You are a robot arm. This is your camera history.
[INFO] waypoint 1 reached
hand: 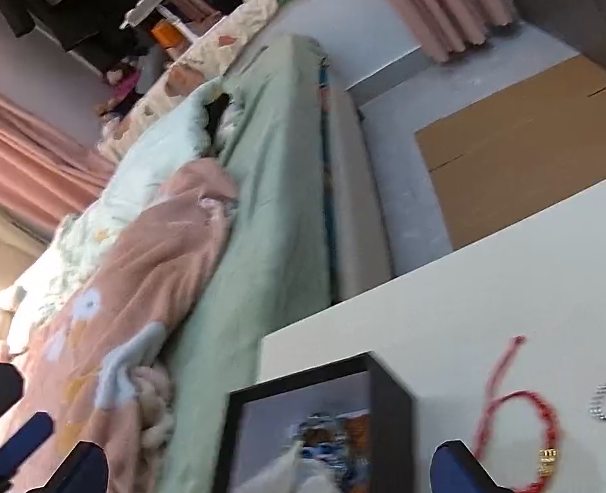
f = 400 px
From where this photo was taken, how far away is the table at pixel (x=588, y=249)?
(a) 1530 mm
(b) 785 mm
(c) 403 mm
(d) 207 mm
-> d
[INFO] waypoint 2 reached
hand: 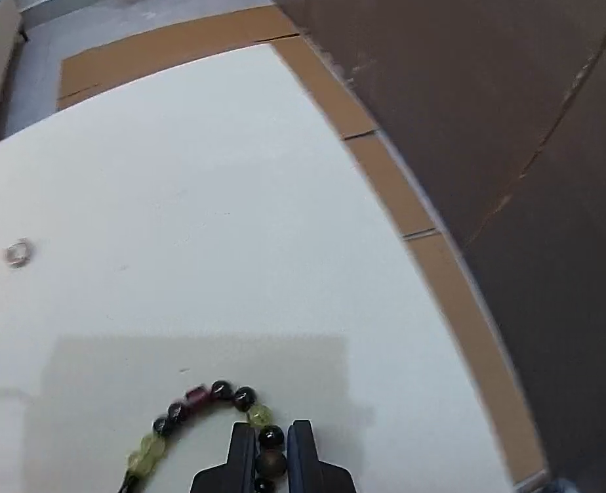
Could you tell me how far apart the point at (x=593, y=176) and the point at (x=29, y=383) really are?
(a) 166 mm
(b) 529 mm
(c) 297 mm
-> b
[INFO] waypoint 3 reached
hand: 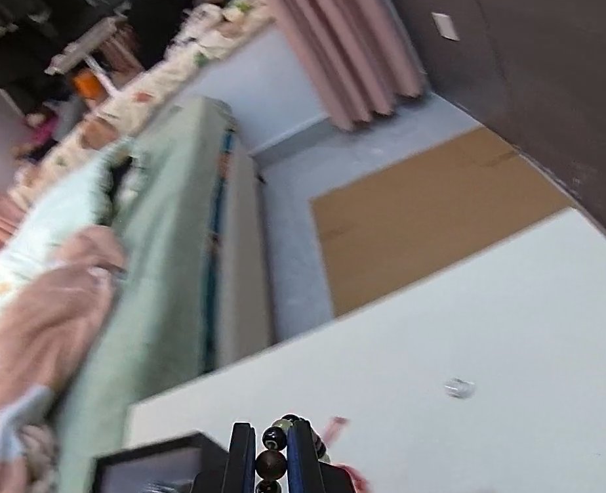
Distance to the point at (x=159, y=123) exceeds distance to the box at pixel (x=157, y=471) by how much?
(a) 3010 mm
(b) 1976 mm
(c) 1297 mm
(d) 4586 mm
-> c
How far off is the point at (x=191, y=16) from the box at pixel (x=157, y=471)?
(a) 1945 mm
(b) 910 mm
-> a
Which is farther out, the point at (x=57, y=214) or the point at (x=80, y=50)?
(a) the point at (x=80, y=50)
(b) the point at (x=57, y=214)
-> a
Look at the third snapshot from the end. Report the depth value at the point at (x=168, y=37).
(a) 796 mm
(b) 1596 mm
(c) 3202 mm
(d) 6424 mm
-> b
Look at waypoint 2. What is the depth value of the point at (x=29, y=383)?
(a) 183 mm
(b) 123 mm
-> b
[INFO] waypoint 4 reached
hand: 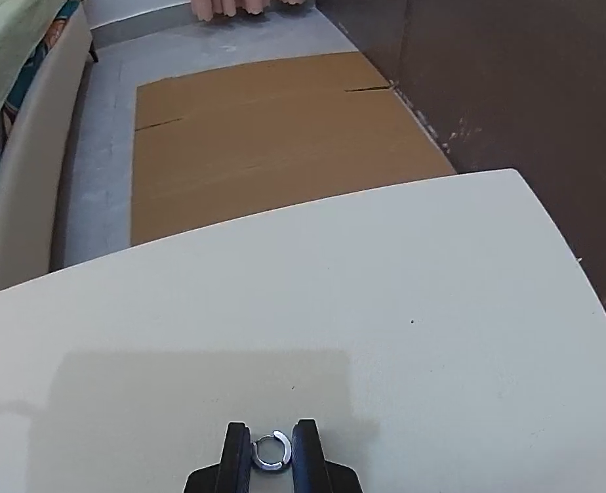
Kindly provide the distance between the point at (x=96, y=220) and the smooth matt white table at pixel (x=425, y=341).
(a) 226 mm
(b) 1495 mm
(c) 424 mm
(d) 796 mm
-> d
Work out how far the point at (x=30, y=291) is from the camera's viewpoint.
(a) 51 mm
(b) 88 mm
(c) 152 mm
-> c
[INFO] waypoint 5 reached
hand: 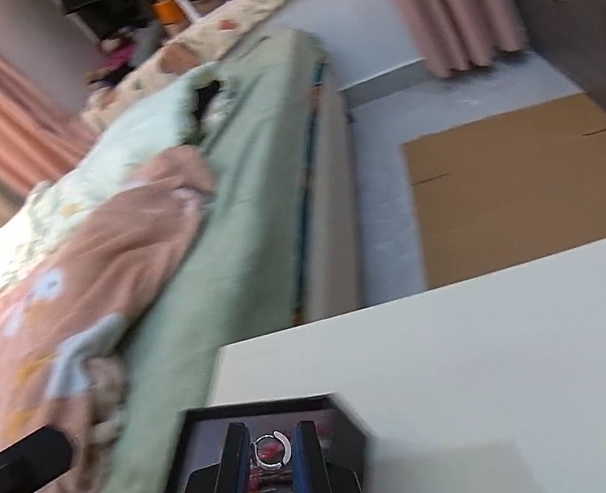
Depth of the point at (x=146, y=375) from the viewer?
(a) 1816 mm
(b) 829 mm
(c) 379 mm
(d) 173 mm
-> c
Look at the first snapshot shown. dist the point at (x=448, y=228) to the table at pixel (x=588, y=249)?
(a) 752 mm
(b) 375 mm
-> a
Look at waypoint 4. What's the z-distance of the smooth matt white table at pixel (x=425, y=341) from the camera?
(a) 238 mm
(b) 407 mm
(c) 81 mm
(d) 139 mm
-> d
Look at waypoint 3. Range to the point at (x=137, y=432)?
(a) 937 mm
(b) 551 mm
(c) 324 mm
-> c
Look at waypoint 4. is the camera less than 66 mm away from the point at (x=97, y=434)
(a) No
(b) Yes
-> a
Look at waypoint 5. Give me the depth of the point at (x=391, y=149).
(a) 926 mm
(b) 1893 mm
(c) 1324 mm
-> c
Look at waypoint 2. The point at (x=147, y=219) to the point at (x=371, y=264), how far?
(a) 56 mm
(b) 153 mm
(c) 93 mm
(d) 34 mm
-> c
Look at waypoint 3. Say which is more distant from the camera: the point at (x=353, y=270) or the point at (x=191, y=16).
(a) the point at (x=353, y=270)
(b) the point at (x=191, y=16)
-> b
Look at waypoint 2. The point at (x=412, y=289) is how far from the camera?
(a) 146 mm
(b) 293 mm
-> a
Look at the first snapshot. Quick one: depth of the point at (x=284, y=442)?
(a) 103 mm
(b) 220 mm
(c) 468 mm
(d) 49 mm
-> b
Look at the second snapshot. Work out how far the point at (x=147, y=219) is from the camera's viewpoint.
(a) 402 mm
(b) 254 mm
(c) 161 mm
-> c
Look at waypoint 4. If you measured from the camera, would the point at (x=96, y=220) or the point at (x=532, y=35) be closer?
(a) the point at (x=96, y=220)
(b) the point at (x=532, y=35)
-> b
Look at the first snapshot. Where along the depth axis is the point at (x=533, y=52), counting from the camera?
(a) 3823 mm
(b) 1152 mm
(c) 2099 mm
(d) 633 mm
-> b
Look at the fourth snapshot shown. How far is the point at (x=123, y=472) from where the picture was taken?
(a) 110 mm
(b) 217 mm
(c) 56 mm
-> a
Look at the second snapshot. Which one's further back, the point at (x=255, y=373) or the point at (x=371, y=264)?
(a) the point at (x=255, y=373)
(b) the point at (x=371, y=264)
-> b
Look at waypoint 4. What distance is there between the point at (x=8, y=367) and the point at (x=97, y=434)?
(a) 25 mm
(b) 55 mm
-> b
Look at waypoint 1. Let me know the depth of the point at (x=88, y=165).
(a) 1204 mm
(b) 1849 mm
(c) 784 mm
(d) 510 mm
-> b
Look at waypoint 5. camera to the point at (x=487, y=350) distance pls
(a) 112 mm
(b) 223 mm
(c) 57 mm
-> b
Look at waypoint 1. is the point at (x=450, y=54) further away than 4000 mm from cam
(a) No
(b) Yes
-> a
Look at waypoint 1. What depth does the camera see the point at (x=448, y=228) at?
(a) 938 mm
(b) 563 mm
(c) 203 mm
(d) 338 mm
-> a
